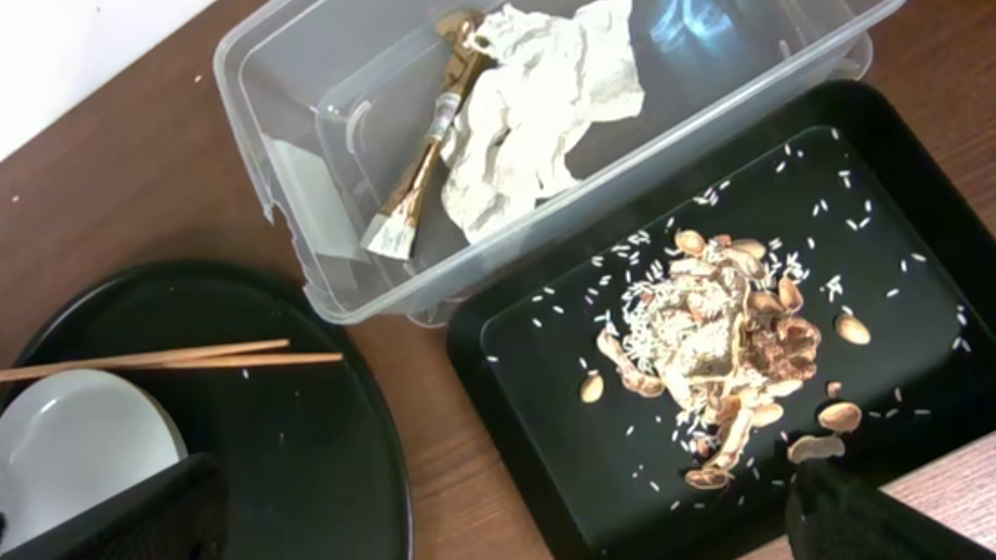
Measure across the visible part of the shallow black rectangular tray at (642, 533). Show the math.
True size ~ 27.7 cm
Edge pixels: (510, 468), (978, 222)
Size in the image = sqrt((978 - 510)**2 + (468 - 222)**2) = 529 px
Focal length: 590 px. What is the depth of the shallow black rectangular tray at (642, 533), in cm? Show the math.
Depth = focal length * true size / size in the image = 590 * 27.7 / 529 = 30.9 cm
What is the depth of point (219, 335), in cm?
42.8
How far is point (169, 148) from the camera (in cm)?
46.8
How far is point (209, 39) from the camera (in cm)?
47.2
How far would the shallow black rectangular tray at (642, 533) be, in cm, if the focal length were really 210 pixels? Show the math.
Depth = focal length * true size / size in the image = 210 * 27.7 / 529 = 11.0 cm
